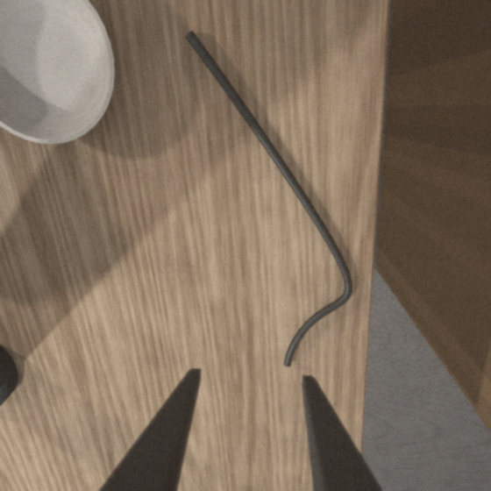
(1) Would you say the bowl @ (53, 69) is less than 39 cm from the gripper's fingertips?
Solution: Yes.
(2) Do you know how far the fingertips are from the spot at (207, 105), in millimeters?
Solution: 217
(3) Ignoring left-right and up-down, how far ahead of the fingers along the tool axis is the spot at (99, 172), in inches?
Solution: 7.9
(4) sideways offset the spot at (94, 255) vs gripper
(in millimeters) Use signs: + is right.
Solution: -143
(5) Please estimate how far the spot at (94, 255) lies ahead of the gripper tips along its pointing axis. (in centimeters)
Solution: 20.1
